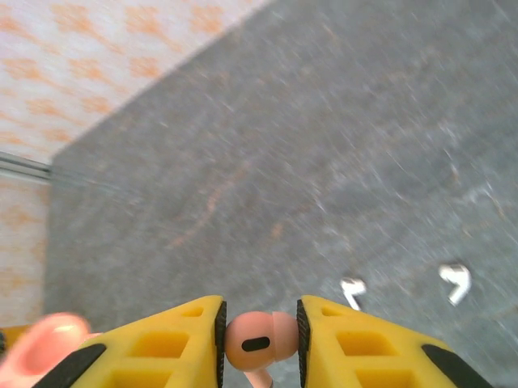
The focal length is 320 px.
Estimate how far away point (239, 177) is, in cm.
42.9
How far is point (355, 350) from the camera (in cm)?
7.1
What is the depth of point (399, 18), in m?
0.359
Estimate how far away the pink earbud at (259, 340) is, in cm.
8.7
